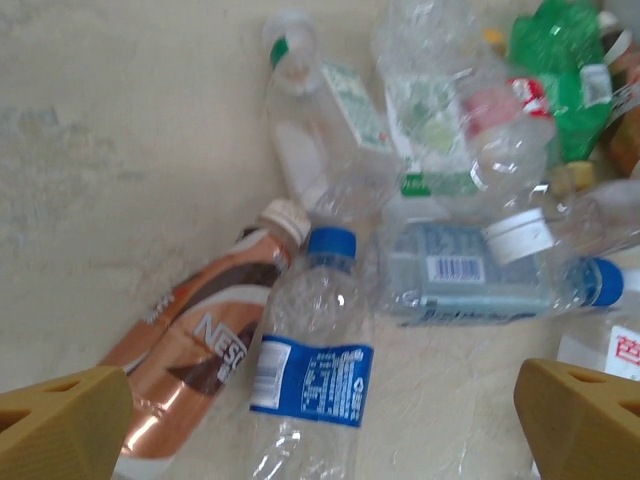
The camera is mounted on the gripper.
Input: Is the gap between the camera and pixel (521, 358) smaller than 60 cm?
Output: Yes
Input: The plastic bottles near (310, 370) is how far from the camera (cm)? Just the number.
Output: 20.5
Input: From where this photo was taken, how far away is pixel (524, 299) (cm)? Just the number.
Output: 21.9
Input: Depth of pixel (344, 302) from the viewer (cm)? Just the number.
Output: 22.7
